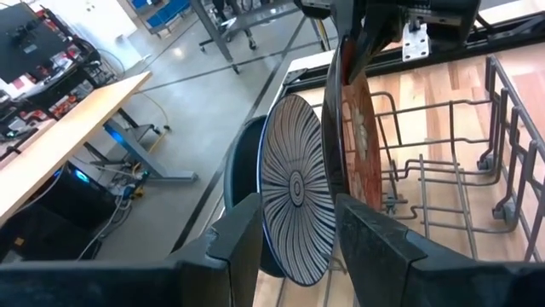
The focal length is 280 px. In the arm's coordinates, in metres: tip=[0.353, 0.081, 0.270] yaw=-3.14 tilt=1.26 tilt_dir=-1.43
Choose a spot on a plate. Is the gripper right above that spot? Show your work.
Plate: at (292, 178)
Where the gripper would land: below the image
Gap right in the image ≈ -0.047 m
Gap up in the image ≈ 0.158 m
Image right, in the arm's axes = (cos(yaw), sin(yaw)) = (cos(-3.14), sin(-3.14)) = (-1.000, -0.002)
Image up, in the arm's axes = (-sin(yaw), cos(yaw)) = (0.002, -1.000)
Move = gap right × image right + gap up × image up = -0.047 × (-1.000, -0.002) + 0.158 × (0.002, -1.000) = (0.047, -0.158) m
Goal = tip + move = (0.353, 0.081) + (0.047, -0.158) = (0.400, -0.077) m
Length of the move = √(0.047² + (-0.158)²) = 0.165 m
Lined up (within 0.02 m)? 0.165 ≥ 0.02, so no
